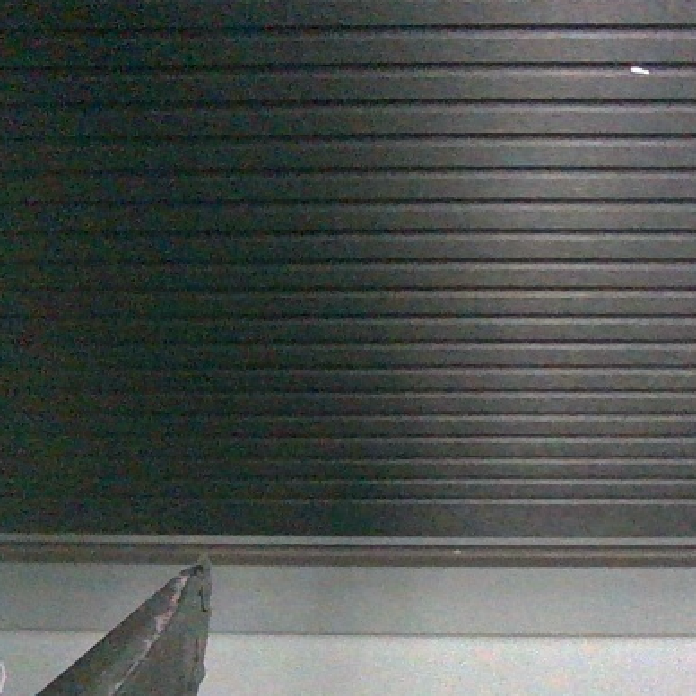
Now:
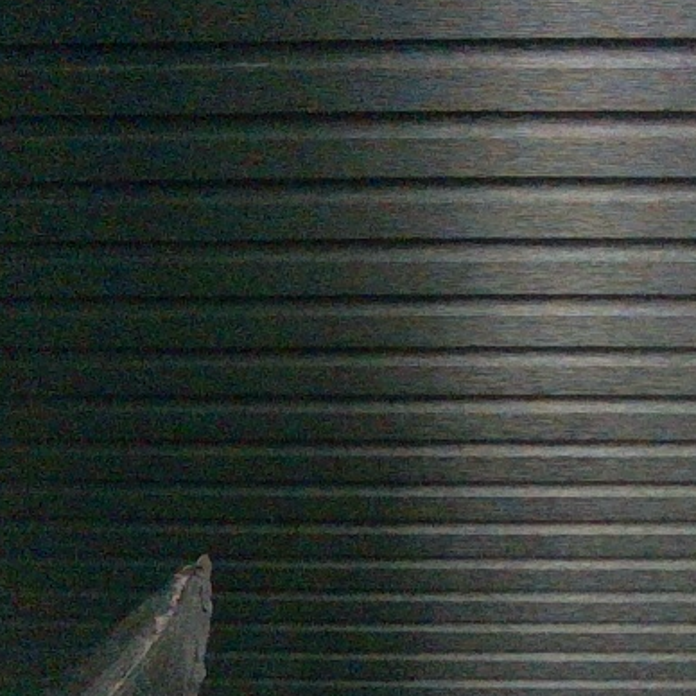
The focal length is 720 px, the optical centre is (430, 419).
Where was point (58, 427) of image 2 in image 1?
[222, 263]
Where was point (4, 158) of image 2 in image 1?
[212, 99]
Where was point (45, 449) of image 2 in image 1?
[213, 278]
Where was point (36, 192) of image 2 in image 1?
[227, 118]
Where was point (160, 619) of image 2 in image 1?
on the gripper
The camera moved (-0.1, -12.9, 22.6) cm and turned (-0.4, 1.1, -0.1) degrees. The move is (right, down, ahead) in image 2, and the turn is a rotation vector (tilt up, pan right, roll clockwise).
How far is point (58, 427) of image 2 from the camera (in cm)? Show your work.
In image 1: (222, 263)
Lens distortion: small
Corrected for the turn = (222, 263) rotated by (0.4, -1.1, 0.1) degrees = (207, 256)
Parallax in y = 256 − 427 = -171 px
Pixels from centre = 256 − 419 = -163 px
Depth = (focal length × move down − pixels from centre × move ahead) / parallax = (720 × (-12.9) − (-163) × 22.6) / (-171) = (-9288 − (-3683.8)) / (-171) = -5604.2 / (-171) = 32.8 cm
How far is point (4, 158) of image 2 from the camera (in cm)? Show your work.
In image 1: (212, 99)
Lens distortion: small
Corrected for the turn = (212, 99) rotated by (0.4, -1.1, 0.1) degrees = (197, 91)
Parallax in x = 197 − 4 = 193 px
Pixels from centre = 197 − 430 = -233 px
Depth = (focal length × move right − pixels from centre × move ahead) / parallax = (720 × (-0.1) − (-233) × 22.6) / 193 = (-72 − (-5265.8)) / 193 = 5193.8 / 193 = 26.9 cm
